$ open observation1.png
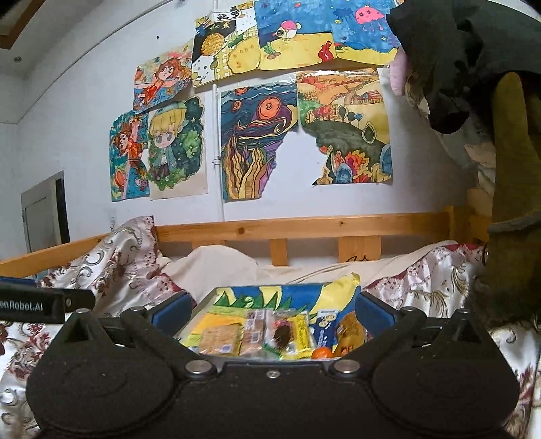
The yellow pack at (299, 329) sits 42.0 cm from the camera.
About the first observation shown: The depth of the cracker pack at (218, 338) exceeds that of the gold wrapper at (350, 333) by 7.1 cm.
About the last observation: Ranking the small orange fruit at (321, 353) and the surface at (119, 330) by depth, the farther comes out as the small orange fruit at (321, 353).
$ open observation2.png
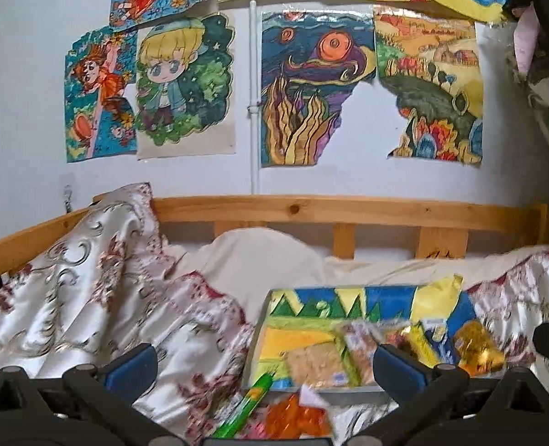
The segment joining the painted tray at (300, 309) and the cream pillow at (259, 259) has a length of 13.0 cm.
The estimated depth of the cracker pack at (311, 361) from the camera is 44.0 cm.
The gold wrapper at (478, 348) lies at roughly 39.6 cm from the camera.
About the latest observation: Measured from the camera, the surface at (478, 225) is 65.7 cm away.
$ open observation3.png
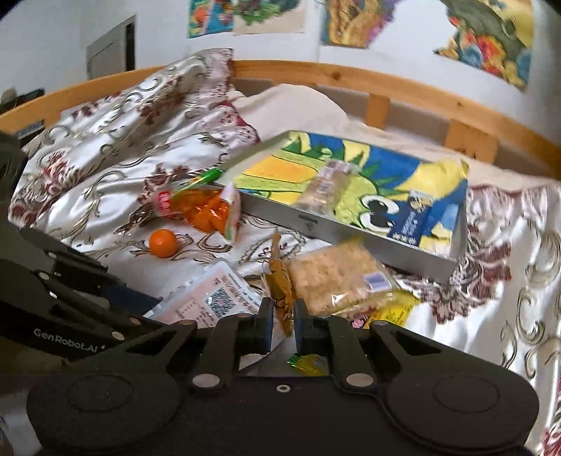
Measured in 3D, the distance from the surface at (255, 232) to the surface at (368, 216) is 14.7 cm.
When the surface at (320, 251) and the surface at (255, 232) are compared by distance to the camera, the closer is the surface at (320, 251).
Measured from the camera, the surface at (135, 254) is 26.2 cm away.
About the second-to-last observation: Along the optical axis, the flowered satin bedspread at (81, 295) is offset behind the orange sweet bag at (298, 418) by 10.6 cm.
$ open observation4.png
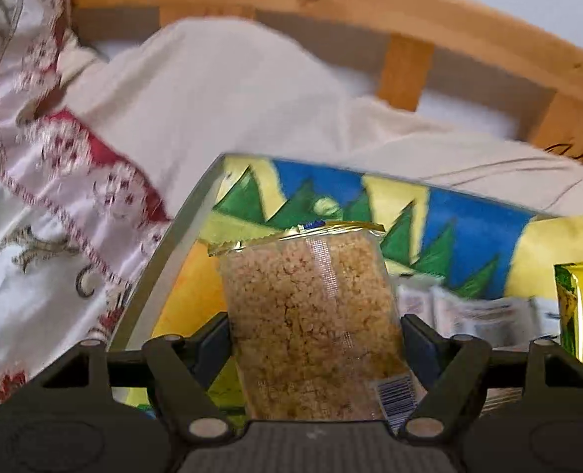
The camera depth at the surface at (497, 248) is 27.1 cm.
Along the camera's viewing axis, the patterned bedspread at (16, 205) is 22.1 cm out.
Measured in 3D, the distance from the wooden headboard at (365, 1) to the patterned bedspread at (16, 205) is 35.3 cm.
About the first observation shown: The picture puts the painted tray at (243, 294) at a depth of 61.2 cm.
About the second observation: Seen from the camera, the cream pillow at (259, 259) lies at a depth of 65.4 cm.
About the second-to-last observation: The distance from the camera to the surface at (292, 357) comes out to 17.6 cm.
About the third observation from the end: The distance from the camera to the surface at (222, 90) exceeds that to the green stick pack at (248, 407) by 40.3 cm.
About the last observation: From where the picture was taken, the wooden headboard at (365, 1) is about 30.0 cm away.
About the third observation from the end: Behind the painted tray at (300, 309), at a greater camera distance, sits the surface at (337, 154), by 15.2 cm.
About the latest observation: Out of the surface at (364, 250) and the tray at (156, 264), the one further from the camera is the tray at (156, 264).
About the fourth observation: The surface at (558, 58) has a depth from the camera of 27.0 cm.
